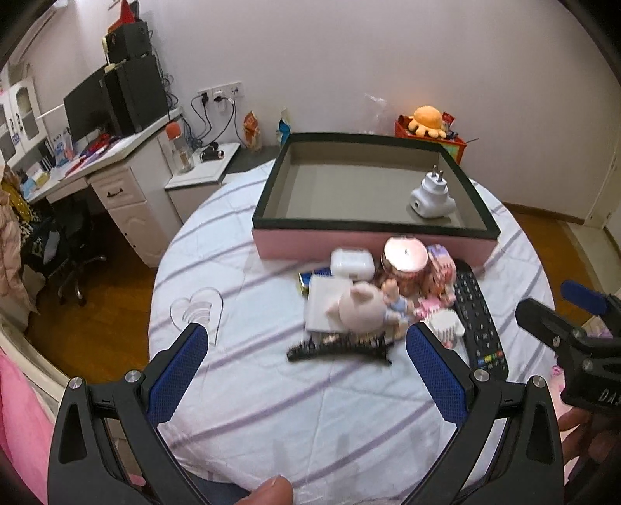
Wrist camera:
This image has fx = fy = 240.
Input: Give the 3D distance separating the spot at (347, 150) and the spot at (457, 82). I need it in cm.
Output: 109
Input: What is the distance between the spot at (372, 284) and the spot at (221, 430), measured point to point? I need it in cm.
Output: 20
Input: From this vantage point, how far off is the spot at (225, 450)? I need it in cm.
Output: 15
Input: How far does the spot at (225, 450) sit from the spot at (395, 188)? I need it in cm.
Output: 40
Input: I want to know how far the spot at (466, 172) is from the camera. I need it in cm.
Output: 121
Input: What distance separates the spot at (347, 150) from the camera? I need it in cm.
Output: 40
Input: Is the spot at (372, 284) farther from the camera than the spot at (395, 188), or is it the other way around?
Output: spot at (395, 188)
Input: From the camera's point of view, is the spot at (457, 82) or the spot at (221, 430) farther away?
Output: spot at (457, 82)
